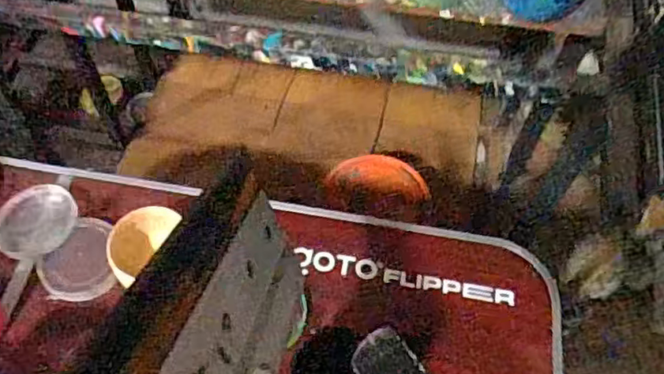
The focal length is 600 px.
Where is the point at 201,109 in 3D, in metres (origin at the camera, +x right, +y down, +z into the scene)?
(-0.331, -0.192, 1.476)

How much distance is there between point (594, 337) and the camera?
1185 mm

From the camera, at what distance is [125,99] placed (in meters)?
1.458

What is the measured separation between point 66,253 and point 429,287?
0.409 metres

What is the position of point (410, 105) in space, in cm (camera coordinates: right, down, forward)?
(17.9, -19.1, 144.9)

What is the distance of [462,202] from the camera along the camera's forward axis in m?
1.439

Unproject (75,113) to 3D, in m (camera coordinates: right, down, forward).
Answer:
(-0.517, -0.147, 1.163)

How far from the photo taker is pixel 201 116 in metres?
1.474

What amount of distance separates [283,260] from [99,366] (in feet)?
1.505

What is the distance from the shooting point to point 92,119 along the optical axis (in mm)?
1204

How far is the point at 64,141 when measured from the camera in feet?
3.773

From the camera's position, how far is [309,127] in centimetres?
146.3

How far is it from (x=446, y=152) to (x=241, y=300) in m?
1.171

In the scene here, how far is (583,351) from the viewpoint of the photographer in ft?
3.892

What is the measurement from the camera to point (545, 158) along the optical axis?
117.8cm

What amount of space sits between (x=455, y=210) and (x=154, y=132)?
2.486 ft
